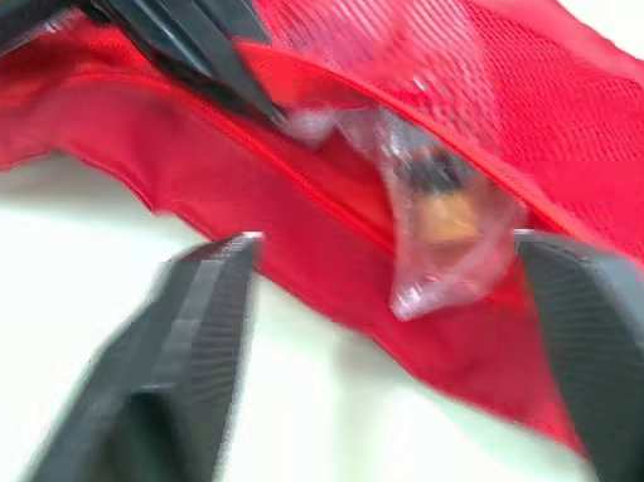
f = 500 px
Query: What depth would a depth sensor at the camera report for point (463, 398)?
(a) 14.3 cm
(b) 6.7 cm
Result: (a)
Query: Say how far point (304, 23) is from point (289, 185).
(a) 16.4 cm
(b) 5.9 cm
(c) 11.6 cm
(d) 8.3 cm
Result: (b)
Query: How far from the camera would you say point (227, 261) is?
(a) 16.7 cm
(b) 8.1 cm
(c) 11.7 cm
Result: (b)
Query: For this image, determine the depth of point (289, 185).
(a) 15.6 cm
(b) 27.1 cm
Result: (a)
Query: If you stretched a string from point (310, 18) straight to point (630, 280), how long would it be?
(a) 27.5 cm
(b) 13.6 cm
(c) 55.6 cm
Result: (b)
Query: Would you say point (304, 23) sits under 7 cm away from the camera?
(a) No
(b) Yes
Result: (a)
